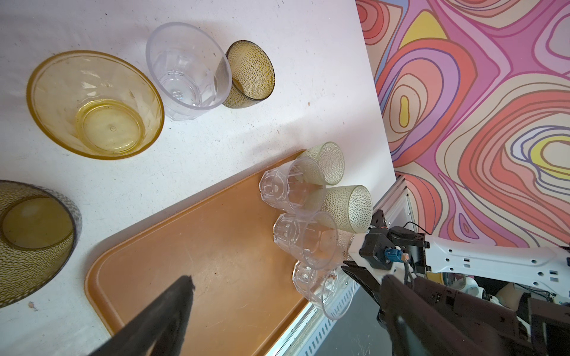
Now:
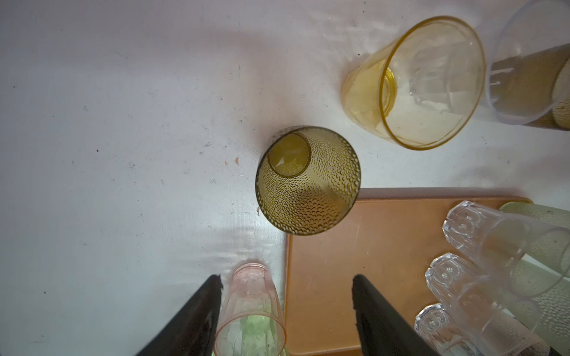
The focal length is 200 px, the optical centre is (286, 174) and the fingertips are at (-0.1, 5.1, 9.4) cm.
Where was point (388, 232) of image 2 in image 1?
[219, 230]
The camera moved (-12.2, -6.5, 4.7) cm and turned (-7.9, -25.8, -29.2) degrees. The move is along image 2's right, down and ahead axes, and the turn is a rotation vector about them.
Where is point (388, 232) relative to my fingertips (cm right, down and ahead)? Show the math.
Match in image 1: (219, 230)
Lens distortion: small
With the camera's turn undone = (219, 230) rotated by (7.9, 25.8, 29.2) degrees = (298, 185)
Disparity in x = 298 - 388 = -90 px
Pixels from centre = 298 - 286 = 12 px
Depth = (focal length · move right - pixels from centre · move ahead) / disparity = (200 · (-12.2) - 12 · 4.7) / (-90) = (-2440 - 56.4) / (-90) = -2496.4 / (-90) = 27.7 cm
Right of the camera ≈ 14.1 cm
Down from the camera ≈ 7.6 cm
From the fingertips = (right, down, depth) - fingertips = (14.1, 7.6, 27.7) - (-0.1, 5.1, 9.4) = (14.2, 2.5, 18.3) cm
Between the fingers? no
